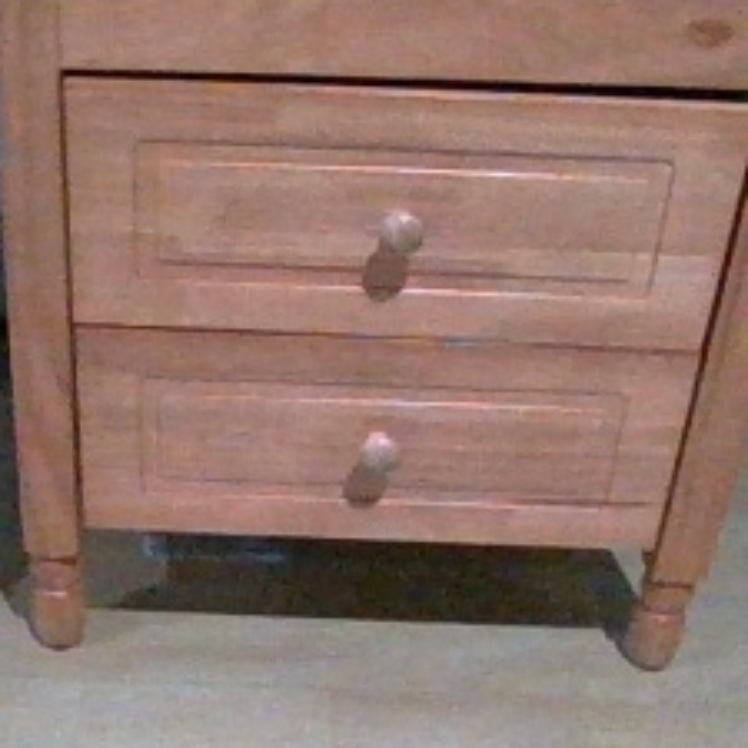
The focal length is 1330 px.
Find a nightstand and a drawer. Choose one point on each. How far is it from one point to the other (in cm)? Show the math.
Nightstand: pixel (413, 134), depth: about 69.7 cm
Drawer: pixel (250, 207), depth: about 72.1 cm
Difference in the image plane: about 9.2 cm
Depth difference = 72.1 - 69.7 = 2.4 cm
Straight-line distance = sqrt(difference in the image plane^2 + depth difference^2) = sqrt(9.2^2 + 2.4^2) = 9.5 cm
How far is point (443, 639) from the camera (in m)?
0.94
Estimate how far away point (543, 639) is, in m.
0.94
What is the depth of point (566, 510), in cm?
81.2
